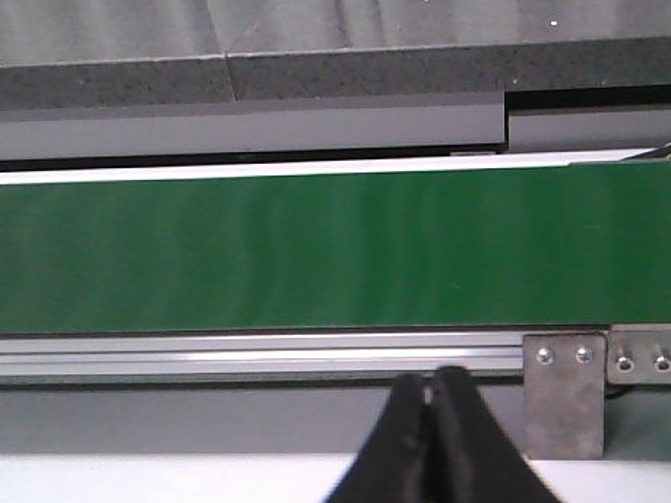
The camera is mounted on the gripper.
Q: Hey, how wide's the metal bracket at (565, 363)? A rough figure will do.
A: 31 millimetres
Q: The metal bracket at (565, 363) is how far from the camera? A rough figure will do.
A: 286 millimetres
